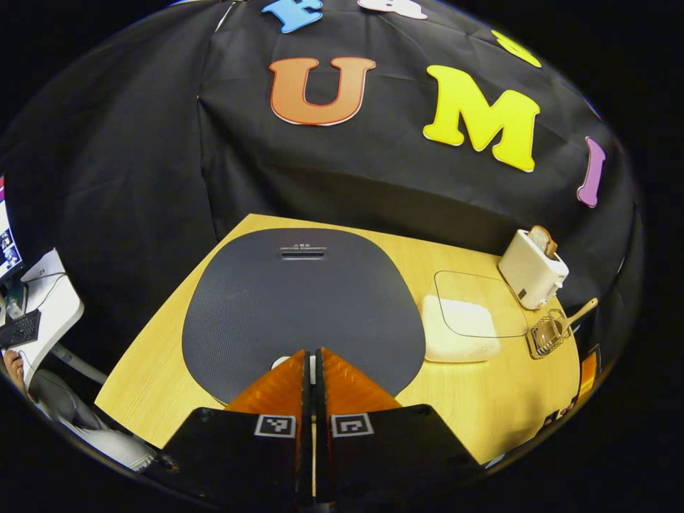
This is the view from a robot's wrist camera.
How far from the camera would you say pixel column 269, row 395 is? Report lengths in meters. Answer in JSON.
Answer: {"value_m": 0.080}
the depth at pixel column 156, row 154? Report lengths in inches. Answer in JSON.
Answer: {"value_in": 18.4}
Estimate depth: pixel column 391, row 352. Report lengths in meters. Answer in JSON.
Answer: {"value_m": 0.146}
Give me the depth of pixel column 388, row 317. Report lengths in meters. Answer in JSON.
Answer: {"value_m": 0.173}
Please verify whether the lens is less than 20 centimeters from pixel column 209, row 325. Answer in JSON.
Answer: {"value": true}
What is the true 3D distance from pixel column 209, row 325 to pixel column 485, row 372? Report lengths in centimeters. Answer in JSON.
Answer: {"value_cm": 41.4}
